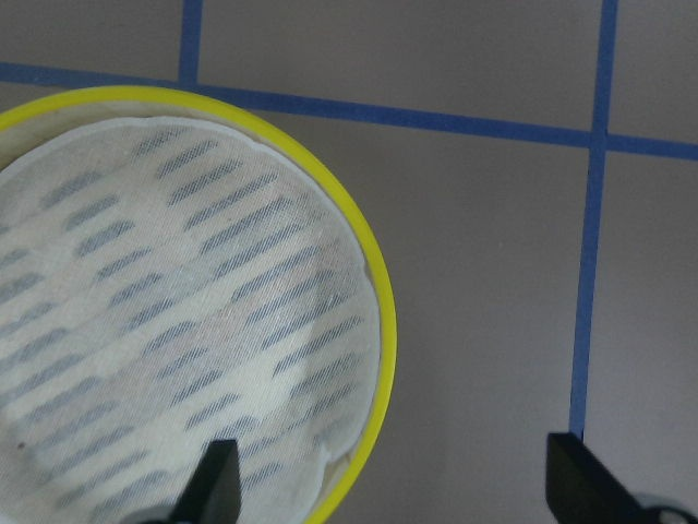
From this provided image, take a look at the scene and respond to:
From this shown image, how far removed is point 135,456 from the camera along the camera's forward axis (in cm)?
24.4

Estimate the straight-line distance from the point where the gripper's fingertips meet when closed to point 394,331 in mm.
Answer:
76

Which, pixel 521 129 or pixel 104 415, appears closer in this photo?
pixel 104 415

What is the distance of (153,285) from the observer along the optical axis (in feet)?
0.804

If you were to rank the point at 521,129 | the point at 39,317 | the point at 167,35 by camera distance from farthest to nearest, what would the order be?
the point at 521,129
the point at 167,35
the point at 39,317

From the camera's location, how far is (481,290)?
0.287 meters

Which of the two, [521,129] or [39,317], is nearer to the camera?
[39,317]

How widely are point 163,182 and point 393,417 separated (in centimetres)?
17.5

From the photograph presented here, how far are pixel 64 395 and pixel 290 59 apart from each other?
20.4 cm

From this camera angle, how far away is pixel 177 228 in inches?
9.65

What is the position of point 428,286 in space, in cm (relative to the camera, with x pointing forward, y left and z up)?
(28.4, -4.1, -1.6)

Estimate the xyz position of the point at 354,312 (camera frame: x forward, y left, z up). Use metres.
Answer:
(0.254, 0.000, -0.027)

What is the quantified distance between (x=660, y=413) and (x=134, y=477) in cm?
29.6

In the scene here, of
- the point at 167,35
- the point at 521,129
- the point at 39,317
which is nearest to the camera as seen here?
the point at 39,317

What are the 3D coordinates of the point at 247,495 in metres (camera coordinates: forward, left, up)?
(0.249, 0.054, -0.117)

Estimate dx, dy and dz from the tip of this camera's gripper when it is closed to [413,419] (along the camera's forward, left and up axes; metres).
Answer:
(0.125, -0.022, -0.031)

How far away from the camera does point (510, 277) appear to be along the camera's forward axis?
11.38 inches

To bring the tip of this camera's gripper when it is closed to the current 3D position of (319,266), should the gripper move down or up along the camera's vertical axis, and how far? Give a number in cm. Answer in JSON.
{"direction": "up", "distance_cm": 5.6}

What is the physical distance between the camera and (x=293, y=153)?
21.9cm

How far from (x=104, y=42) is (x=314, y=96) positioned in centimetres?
11.2

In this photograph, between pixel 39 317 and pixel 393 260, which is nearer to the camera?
pixel 39 317

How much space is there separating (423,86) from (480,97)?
3.3 cm

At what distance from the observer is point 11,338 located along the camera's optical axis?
0.235 meters

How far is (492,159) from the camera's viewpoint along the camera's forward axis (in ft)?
0.939

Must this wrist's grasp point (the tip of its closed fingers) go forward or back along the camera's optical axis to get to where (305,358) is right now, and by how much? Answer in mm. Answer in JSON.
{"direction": "forward", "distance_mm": 96}

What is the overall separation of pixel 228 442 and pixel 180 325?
0.391 feet

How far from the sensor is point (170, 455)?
246 mm
